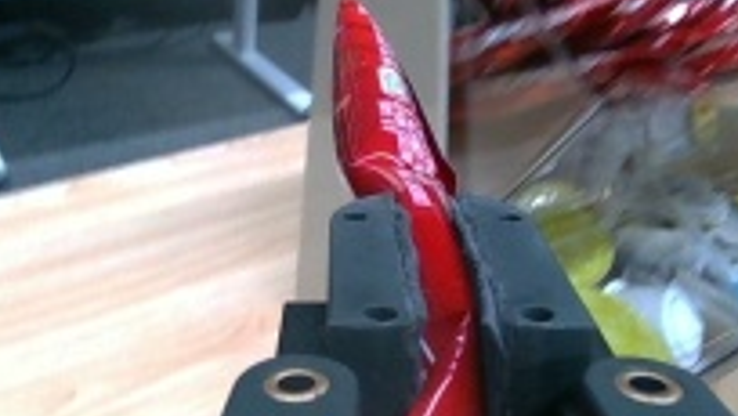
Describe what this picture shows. A dark gripper holds a shiny red packet above a light wood-grain surface, with blurry red, yellow and whitish items to the right.
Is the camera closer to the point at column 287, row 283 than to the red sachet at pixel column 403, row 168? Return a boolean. false
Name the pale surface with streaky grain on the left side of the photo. A wood-grain surface
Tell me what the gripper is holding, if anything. A shiny red packet
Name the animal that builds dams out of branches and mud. The beaver
